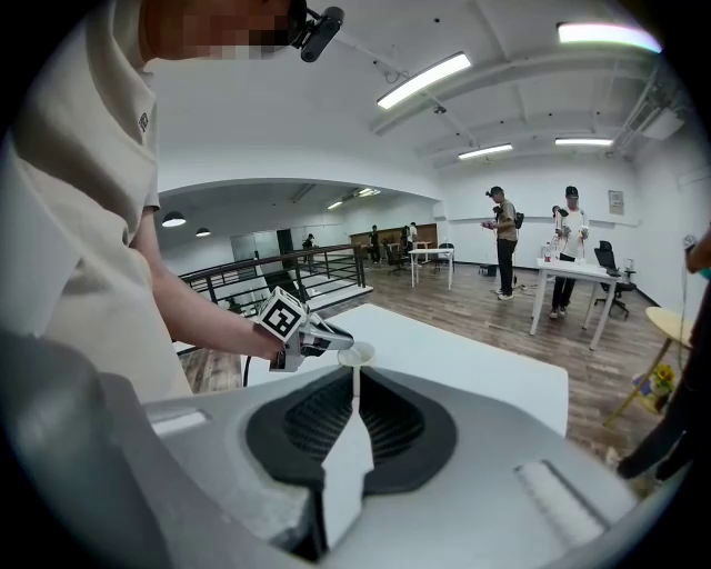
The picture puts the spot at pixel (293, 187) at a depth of four hundred thirty-three centimetres.
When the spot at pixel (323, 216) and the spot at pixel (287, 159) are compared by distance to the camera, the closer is the spot at pixel (287, 159).
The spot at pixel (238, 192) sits three hundred seventy-eight centimetres from the camera.
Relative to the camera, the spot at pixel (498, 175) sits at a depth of three hundred thirty-five centimetres.
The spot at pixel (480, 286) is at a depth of two hundred ninety-six centimetres.
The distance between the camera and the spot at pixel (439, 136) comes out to three hundred six centimetres.
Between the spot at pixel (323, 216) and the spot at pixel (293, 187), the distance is one hundred twenty-four centimetres.
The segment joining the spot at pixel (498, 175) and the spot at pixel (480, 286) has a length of three hundred thirty-nine centimetres.
